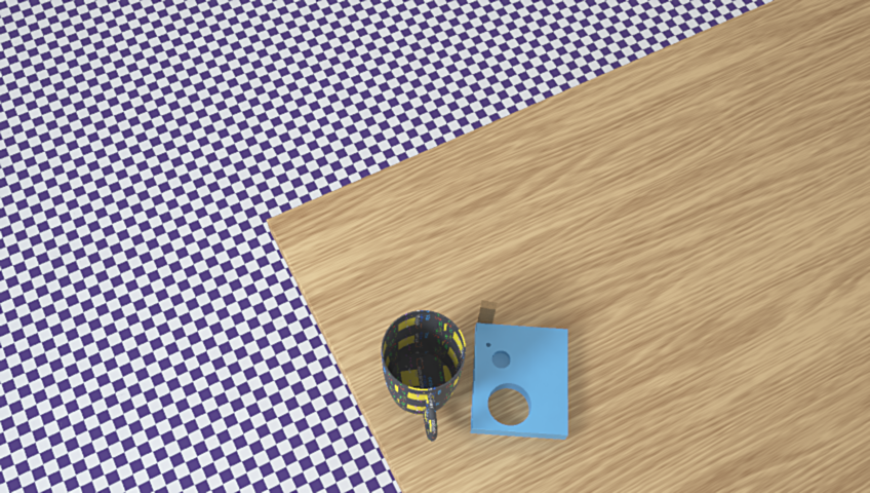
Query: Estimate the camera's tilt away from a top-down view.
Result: 26 degrees
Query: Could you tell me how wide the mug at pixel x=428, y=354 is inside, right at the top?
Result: 9.2 centimeters
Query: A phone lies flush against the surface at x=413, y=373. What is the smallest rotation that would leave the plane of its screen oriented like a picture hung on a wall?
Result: 90 degrees
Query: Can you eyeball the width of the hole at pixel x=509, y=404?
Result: 5.3 centimeters
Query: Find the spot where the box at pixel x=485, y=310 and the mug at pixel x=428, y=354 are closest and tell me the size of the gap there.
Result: 6.3 centimeters
